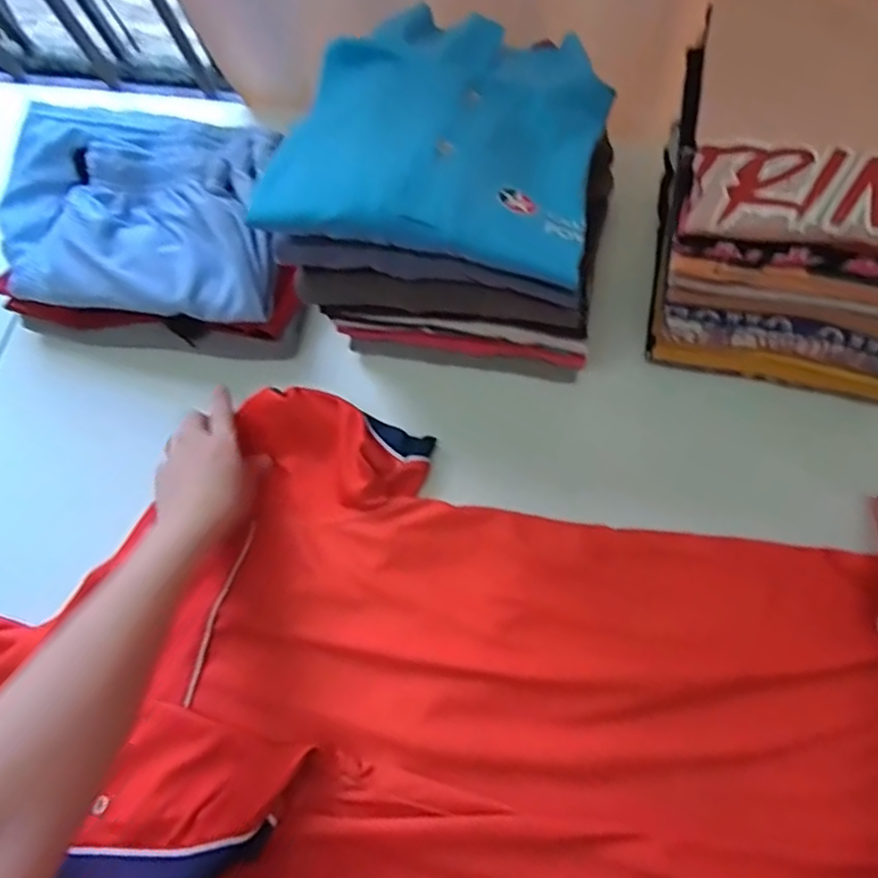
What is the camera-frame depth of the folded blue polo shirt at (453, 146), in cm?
43.9
